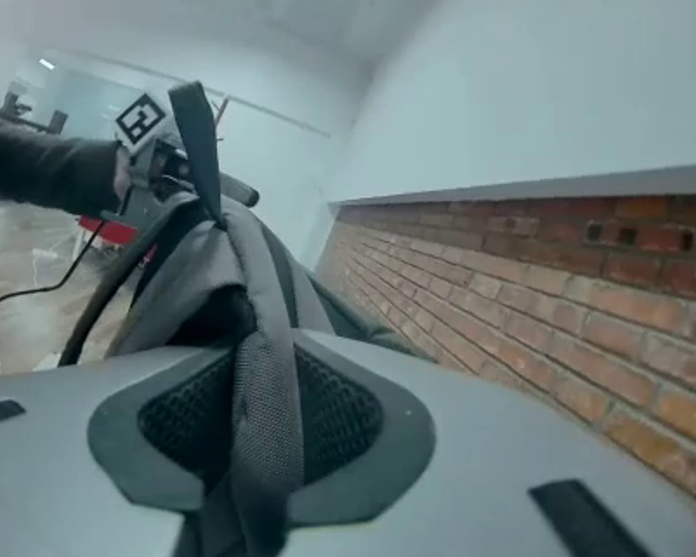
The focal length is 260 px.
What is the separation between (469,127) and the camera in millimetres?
747

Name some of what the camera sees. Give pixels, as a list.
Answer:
- grey backpack strap (249, 294)

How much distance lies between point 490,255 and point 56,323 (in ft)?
8.74

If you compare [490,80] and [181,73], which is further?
[181,73]

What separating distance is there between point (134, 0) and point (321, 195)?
3.72m

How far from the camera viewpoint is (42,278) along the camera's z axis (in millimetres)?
1435

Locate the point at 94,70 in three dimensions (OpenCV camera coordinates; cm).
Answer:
(-457.8, -370.0, 235.6)

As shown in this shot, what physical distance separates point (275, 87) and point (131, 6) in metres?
2.47

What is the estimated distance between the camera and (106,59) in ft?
5.21

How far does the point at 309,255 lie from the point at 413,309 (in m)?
1.91

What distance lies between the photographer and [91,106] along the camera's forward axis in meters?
2.68

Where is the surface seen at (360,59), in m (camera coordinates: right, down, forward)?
(0.296, -2.454, 2.431)

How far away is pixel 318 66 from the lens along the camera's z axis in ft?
7.73

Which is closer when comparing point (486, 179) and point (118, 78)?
point (486, 179)

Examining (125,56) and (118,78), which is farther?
(118,78)

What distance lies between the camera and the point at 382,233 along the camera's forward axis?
1.53m

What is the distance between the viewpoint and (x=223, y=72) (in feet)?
6.88

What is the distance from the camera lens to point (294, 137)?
8.335 ft
